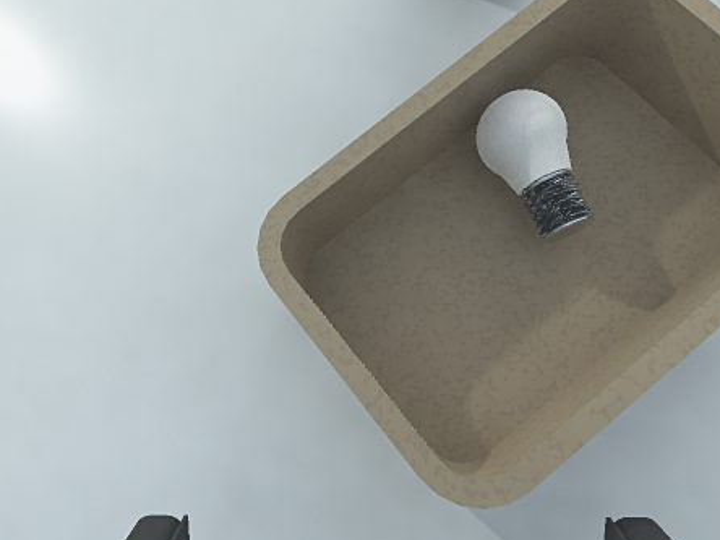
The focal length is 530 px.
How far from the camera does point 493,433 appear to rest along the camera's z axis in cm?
16.3

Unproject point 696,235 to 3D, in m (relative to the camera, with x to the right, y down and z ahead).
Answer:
(0.109, -0.011, 0.174)

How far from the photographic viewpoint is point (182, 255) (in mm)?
188

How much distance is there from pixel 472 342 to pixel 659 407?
60 mm

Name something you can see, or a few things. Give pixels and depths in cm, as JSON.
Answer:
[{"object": "bulb", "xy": [534, 159], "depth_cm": 16.0}, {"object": "tray", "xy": [597, 304], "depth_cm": 17.1}]

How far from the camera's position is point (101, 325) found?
184 millimetres

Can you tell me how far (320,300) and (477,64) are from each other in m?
0.087

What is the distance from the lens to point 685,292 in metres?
0.159

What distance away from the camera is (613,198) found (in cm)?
17.9

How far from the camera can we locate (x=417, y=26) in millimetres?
204

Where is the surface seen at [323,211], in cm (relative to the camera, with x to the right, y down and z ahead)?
(-1.1, -1.7, 15.8)

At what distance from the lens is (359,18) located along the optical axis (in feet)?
0.680

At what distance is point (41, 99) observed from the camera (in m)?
0.209

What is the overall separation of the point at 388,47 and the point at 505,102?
62mm
